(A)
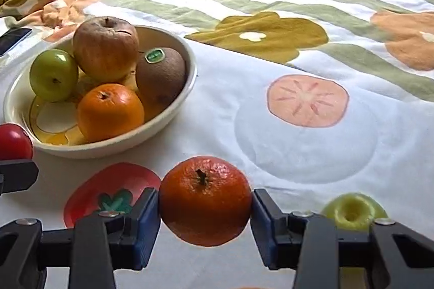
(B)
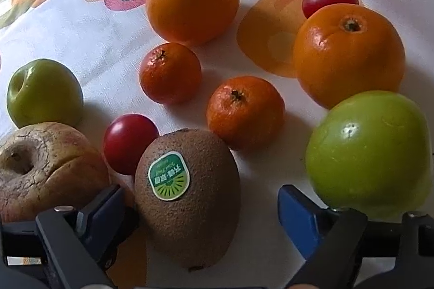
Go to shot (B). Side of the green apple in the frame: right.
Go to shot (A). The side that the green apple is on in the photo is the left.
